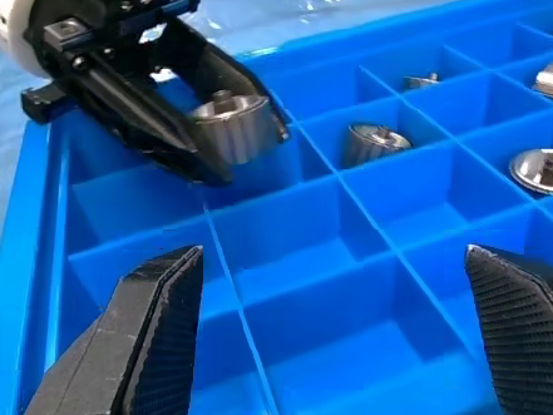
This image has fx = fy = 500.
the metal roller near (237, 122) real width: 27 mm.
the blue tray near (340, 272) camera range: 164 mm.
